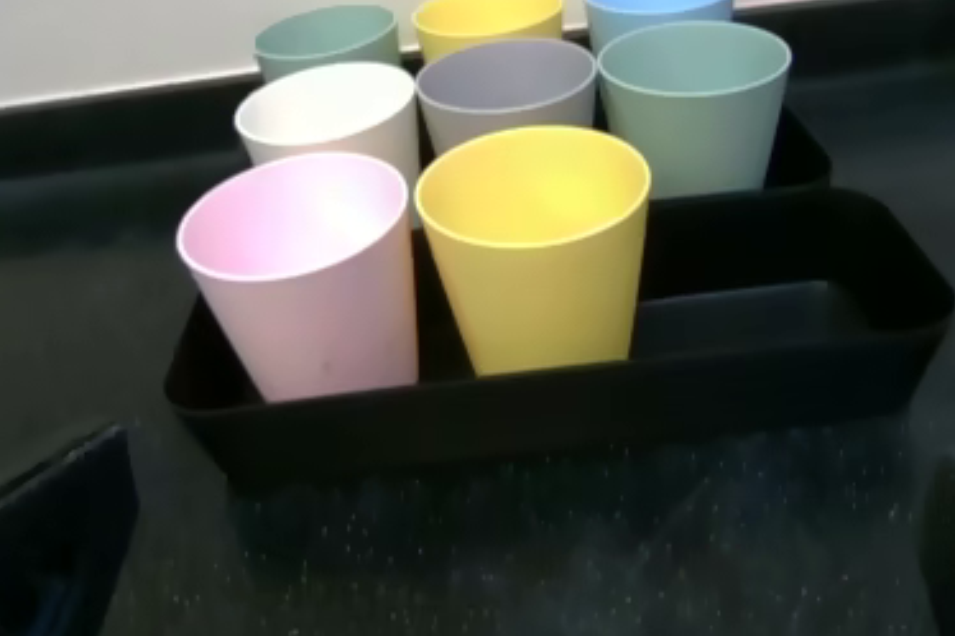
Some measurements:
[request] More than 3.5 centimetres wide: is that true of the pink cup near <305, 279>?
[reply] yep
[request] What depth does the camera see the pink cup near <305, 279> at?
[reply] 0.241 metres
